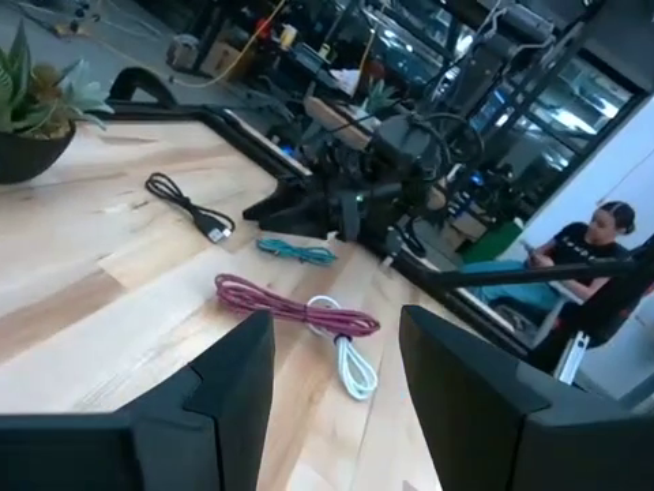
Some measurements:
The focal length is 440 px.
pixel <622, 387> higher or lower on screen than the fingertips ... Lower.
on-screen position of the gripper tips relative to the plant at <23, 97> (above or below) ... Below.
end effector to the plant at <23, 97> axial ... 23 centimetres.
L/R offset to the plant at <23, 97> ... 21 centimetres to the left.
